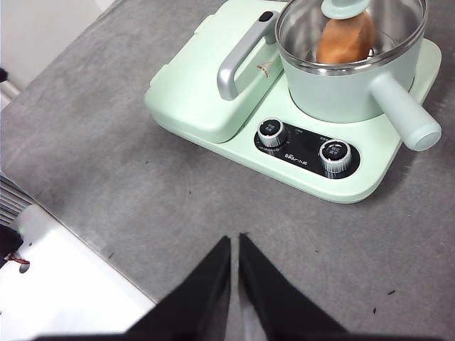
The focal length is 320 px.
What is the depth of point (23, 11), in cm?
127.2
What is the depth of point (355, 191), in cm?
34.2
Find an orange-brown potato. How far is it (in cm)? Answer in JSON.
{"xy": [346, 42], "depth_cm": 34.9}
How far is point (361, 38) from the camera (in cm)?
34.9
